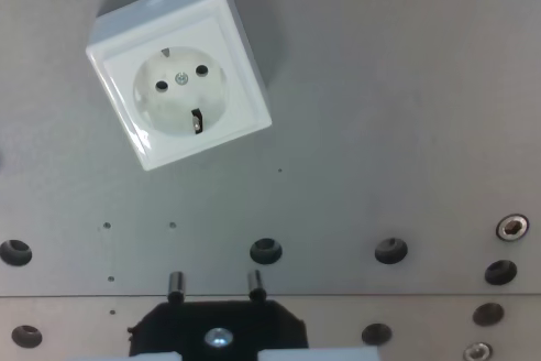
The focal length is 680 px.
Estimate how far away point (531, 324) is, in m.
0.406
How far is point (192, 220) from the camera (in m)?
0.368
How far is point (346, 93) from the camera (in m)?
0.332
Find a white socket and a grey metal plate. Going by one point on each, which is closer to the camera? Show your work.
White socket: pixel (170, 55), depth ~ 28.2 cm
Grey metal plate: pixel (400, 33), depth ~ 31.8 cm
Comparison: 28.2 < 31.8
Answer: white socket
